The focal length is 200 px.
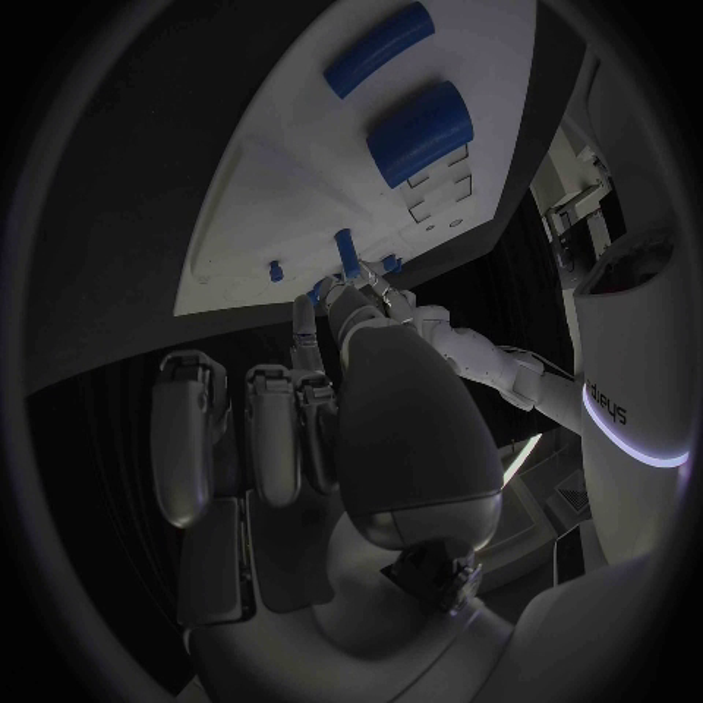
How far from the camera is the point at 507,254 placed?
1019 millimetres

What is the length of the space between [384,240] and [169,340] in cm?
36.5

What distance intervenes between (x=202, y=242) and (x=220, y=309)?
17.1 cm

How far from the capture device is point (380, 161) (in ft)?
0.301

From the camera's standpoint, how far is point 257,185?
92 mm

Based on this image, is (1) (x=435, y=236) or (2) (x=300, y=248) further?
(1) (x=435, y=236)

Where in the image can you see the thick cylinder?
[421, 132]

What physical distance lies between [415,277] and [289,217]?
20.83 inches

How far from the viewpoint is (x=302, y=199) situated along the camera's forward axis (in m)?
0.120

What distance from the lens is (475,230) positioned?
0.332 meters

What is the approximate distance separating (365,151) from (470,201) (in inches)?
7.31

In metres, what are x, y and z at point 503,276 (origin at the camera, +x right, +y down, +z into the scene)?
(1.088, -0.418, 1.078)

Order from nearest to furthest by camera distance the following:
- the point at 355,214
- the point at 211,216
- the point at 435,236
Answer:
the point at 211,216 < the point at 355,214 < the point at 435,236

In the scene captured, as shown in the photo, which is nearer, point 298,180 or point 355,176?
point 298,180

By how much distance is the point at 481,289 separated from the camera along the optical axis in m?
1.198

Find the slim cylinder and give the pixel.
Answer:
(378, 49)

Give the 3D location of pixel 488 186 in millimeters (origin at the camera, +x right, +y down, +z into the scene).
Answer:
(184, -171, 182)

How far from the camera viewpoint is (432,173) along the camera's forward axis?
13.0 centimetres

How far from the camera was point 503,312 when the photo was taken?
1.146m
